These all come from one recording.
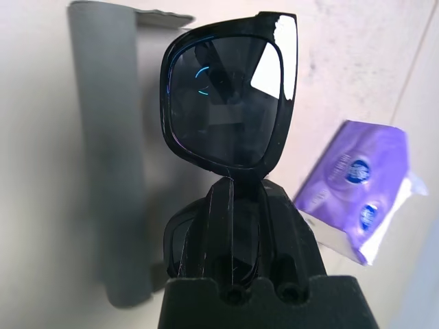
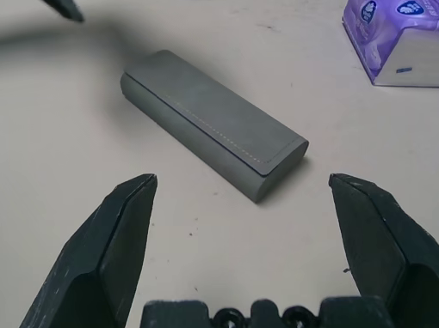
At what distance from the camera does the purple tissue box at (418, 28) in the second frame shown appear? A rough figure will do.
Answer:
It's roughly 0.28 m from the lens.
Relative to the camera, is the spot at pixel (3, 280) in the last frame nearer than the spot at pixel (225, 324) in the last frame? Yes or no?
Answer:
No
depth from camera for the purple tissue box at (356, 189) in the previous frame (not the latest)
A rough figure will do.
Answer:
Somewhere near 0.24 m.
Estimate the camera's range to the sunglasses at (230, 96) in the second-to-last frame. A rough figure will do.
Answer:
0.11 m or so.
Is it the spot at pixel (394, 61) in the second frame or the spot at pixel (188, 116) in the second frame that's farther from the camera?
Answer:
the spot at pixel (394, 61) in the second frame
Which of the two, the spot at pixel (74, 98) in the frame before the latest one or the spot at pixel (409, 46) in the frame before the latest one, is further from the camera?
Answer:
The spot at pixel (409, 46) in the frame before the latest one, by depth.
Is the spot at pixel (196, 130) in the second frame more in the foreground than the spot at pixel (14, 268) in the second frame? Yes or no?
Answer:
No
